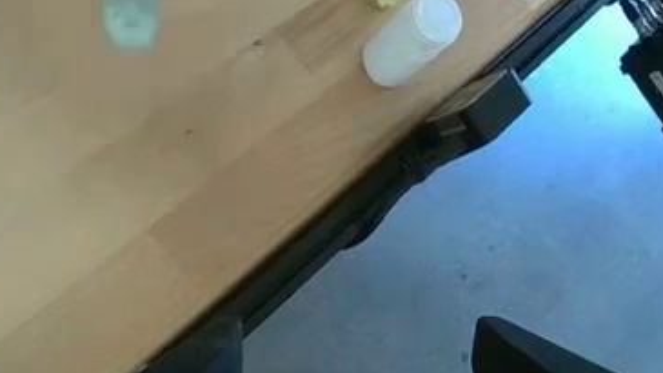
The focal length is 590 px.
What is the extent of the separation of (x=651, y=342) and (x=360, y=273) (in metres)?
0.853

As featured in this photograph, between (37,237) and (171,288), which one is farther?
(171,288)

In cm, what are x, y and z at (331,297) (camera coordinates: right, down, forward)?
(-0.1, 22.9, 119.9)

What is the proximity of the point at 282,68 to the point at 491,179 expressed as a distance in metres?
1.163

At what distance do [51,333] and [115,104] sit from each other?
0.121 meters

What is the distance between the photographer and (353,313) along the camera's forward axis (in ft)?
3.974

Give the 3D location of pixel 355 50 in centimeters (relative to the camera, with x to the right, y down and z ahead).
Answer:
(1.4, -8.4, 37.7)

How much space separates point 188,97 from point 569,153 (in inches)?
55.64

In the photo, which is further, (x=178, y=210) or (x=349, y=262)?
(x=349, y=262)

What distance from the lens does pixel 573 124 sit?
158.4 centimetres

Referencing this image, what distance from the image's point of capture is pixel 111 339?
280 millimetres

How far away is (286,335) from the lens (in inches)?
44.85

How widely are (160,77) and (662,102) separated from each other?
626 millimetres

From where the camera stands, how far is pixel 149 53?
322mm

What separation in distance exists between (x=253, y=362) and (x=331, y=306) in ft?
0.656

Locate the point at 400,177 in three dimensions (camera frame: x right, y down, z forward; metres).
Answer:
(0.041, -0.005, 0.363)

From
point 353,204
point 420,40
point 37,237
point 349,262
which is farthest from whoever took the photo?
point 349,262

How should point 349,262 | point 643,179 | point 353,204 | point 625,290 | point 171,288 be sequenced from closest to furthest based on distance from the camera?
1. point 171,288
2. point 353,204
3. point 349,262
4. point 625,290
5. point 643,179

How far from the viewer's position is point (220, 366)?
0.274ft

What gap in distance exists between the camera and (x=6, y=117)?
284 mm

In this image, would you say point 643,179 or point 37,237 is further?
point 643,179

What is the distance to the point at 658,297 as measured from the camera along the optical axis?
5.182ft

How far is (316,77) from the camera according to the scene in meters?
0.361
